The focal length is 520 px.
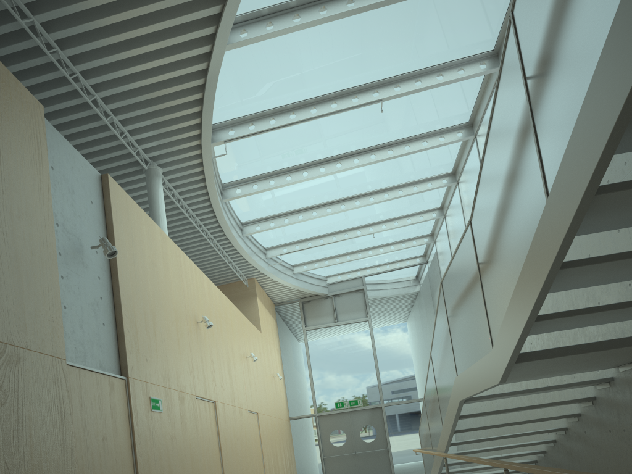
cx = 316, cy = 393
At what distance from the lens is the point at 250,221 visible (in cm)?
1087

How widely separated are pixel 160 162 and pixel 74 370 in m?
4.30

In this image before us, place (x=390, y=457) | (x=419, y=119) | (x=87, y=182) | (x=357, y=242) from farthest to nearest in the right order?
(x=390, y=457), (x=357, y=242), (x=419, y=119), (x=87, y=182)

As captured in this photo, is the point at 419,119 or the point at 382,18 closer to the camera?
the point at 382,18

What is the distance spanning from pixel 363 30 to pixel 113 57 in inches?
117

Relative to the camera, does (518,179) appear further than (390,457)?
No

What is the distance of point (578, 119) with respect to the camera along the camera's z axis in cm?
203

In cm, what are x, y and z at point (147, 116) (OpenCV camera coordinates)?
(-202, -332, 628)

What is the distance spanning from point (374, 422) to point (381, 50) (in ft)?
33.6

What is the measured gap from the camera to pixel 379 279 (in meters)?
15.8

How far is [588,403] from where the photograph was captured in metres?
5.95

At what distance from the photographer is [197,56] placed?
18.3ft

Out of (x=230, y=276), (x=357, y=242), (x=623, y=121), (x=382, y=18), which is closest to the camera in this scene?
(x=623, y=121)

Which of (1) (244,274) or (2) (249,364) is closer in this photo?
(2) (249,364)

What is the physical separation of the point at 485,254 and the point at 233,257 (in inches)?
338

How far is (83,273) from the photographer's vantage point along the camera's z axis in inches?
180

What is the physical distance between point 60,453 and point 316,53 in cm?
569

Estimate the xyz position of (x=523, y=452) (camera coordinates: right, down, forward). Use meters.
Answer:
(3.18, 0.89, 8.02)

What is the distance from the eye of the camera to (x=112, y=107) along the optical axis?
5925 mm

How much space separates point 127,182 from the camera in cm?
763

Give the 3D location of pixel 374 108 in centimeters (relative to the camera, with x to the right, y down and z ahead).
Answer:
(87, -429, 787)

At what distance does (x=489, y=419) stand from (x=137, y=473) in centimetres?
786

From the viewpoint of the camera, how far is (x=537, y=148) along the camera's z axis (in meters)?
2.49
